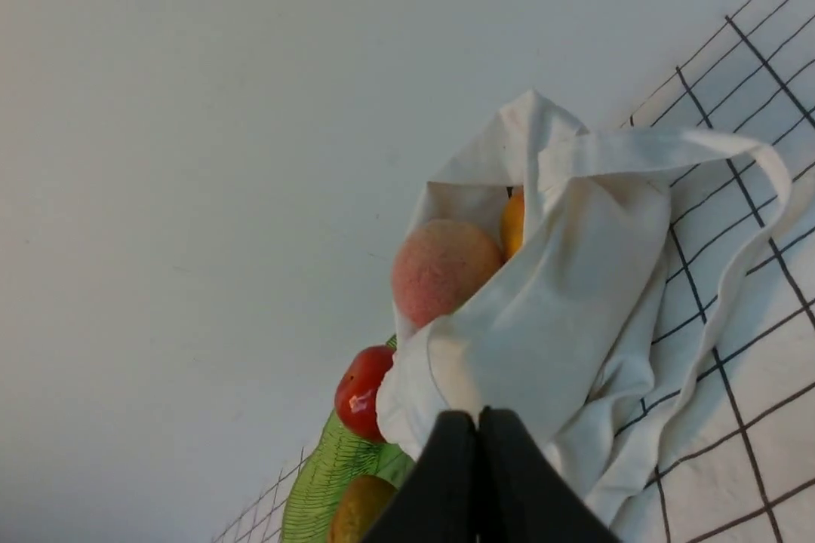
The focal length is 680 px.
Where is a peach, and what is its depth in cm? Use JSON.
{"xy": [440, 267], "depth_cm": 41.8}
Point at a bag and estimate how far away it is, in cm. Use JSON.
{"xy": [561, 316], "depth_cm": 34.2}
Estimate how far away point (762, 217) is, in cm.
36.8
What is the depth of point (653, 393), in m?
0.365
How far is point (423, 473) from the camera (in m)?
0.092
